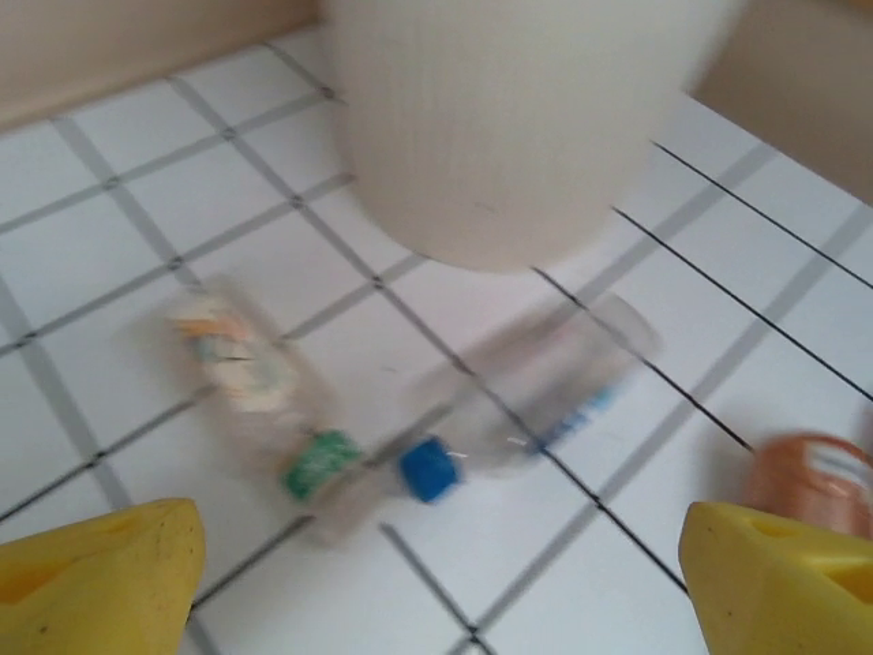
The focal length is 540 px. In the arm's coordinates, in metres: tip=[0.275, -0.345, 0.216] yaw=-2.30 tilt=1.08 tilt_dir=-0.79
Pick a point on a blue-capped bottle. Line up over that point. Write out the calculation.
Blue-capped bottle: pixel (525, 403)
Where the gripper would land: (392, 642)
Gap right in the image ≈ 0.075 m
Gap up in the image ≈ 0.128 m
Image right, in the arm's axes = (cos(yaw), sin(yaw)) = (cos(-2.30), sin(-2.30)) = (-0.666, -0.746)
Image up, in the arm's axes = (-sin(yaw), cos(yaw)) = (0.746, -0.666)
Move = gap right × image right + gap up × image up = 0.075 × (-0.666, -0.746) + 0.128 × (0.746, -0.666) = (0.046, -0.141) m
Goal = tip + move = (0.275, -0.345) + (0.046, -0.141) = (0.321, -0.486) m
Length of the move = √(0.046² + (-0.141)²) = 0.148 m
Lined up before the move (within 0.02 m)? 0.148 ≥ 0.02, so no
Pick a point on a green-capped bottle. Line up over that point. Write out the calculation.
Green-capped bottle: pixel (253, 375)
Where the gripper would land: (392, 642)
Gap right in the image ≈ -0.076 m
Gap up in the image ≈ 0.109 m
Image right, in the arm's axes = (cos(yaw), sin(yaw)) = (cos(-2.30), sin(-2.30)) = (-0.666, -0.746)
Image up, in the arm's axes = (-sin(yaw), cos(yaw)) = (0.746, -0.666)
Move = gap right × image right + gap up × image up = -0.076 × (-0.666, -0.746) + 0.109 × (0.746, -0.666) = (0.132, -0.016) m
Goal = tip + move = (0.275, -0.345) + (0.132, -0.016) = (0.407, -0.361) m
Length of the move = √(0.132² + (-0.016)²) = 0.133 m
Lined up before the move (within 0.02 m)? 0.133 ≥ 0.02, so no
